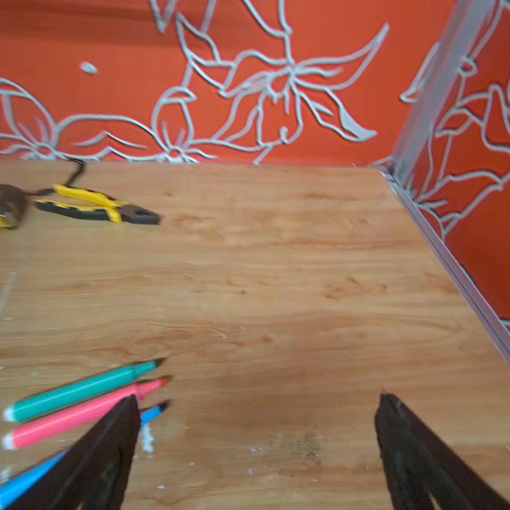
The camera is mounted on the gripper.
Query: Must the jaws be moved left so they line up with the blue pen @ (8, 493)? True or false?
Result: True.
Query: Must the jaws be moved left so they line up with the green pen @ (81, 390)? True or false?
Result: True.
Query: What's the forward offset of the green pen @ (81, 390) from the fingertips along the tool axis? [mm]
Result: 111
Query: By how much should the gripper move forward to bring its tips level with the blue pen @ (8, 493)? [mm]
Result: 46
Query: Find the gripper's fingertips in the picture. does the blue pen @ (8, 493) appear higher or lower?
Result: Lower.
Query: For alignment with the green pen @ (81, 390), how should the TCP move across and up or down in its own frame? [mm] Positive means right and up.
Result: -152, -131
